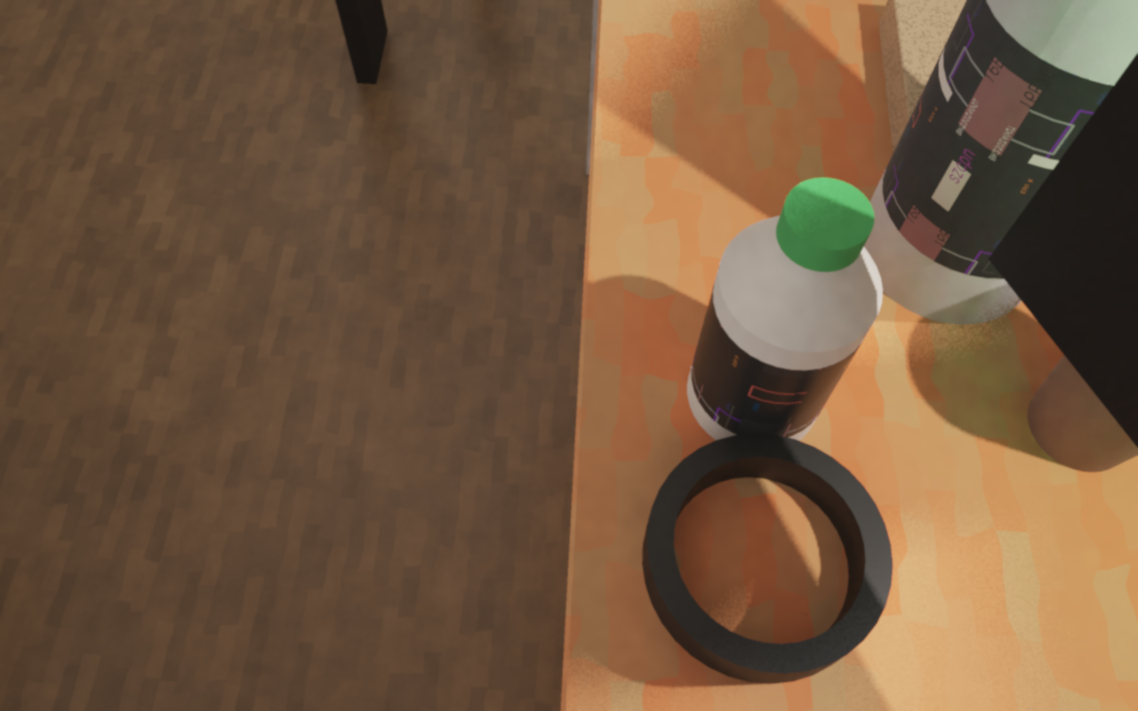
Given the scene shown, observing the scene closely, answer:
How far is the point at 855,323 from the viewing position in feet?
1.06

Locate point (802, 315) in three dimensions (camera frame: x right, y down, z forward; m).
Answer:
(0.082, -0.014, 0.317)

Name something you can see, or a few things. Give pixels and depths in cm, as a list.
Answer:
- bottle [786,315]: 31.8 cm

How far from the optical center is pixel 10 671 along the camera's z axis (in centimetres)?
125.5

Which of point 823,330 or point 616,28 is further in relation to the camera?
point 616,28

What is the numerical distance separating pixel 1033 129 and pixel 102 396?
1.46 meters

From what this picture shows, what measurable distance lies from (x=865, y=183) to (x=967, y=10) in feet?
0.48

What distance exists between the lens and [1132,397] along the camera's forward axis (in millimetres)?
247

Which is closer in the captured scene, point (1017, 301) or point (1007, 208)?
point (1007, 208)

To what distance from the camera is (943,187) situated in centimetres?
37.7

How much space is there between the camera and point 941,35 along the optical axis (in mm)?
497

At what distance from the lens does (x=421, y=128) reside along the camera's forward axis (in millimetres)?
1740

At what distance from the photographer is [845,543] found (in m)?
0.38

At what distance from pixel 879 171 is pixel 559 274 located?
111.3 centimetres

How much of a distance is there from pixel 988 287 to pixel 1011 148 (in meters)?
0.09

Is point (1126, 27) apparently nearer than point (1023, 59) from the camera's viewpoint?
Yes

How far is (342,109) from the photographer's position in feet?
5.78

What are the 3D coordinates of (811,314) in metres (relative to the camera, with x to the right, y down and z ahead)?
(0.085, -0.014, 0.316)
